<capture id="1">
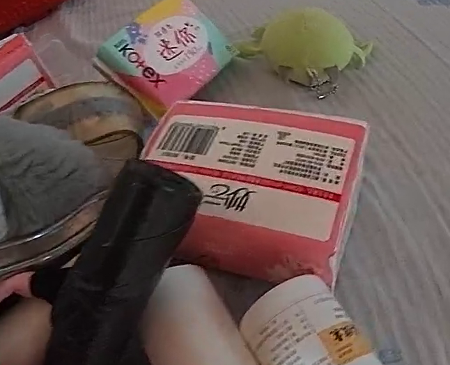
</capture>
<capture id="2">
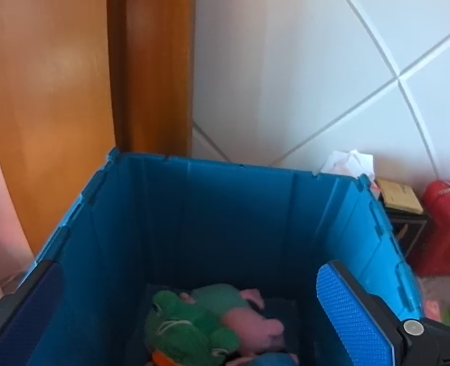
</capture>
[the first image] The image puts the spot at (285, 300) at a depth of 17.5 cm.
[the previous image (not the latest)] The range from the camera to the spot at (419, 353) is 18.6 cm.
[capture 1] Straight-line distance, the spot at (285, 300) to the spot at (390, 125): 16.6 cm.
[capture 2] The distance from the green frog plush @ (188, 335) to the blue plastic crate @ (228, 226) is 20.2 cm.
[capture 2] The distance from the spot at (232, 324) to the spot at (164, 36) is 46.4 cm.
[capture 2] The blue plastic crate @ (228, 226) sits 50.7 cm from the camera.
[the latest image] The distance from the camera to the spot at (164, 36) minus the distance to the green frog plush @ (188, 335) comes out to 8.5 cm.
